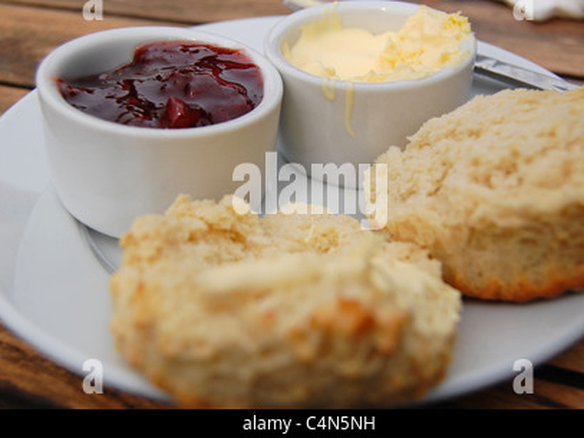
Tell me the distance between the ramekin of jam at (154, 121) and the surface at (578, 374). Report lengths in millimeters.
123 mm
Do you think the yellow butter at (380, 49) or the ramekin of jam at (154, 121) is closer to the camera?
The ramekin of jam
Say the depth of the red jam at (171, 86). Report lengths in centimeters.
25.6 cm
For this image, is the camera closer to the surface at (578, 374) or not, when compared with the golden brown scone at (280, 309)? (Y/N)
N
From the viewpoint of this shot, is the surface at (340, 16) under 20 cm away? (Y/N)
N
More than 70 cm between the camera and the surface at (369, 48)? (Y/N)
N
